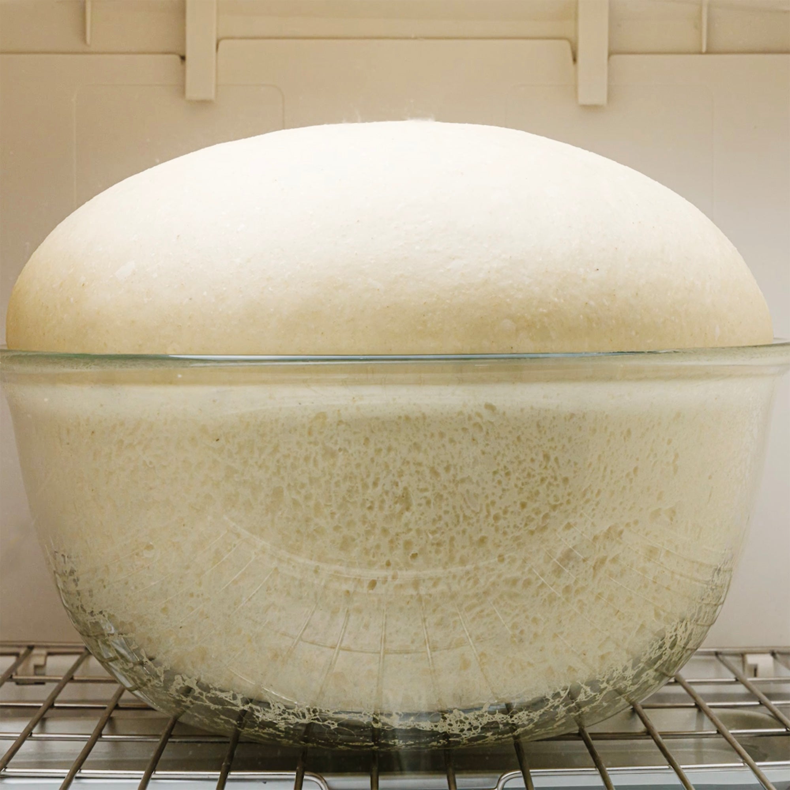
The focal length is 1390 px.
What is the longest measurement of the dough?
A) 37.2 cm
B) 22.5 cm
C) 13.6 cm
=> B) 22.5 cm
What is the depth value of the dough?
A) 196.0 cm
B) 43.2 cm
C) 92.0 cm
D) 20.3 cm
=> B) 43.2 cm
